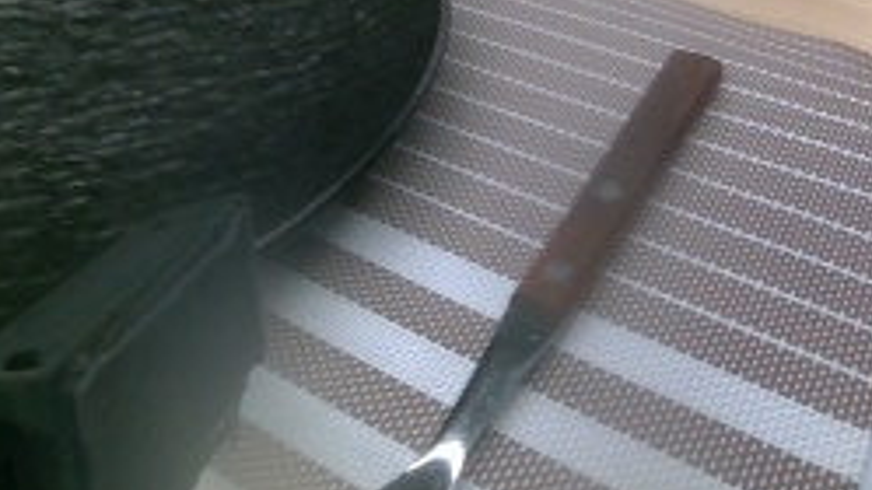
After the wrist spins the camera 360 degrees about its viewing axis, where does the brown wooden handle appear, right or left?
Right
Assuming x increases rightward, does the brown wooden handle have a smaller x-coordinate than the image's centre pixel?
No
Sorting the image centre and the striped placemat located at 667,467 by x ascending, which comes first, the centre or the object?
The centre
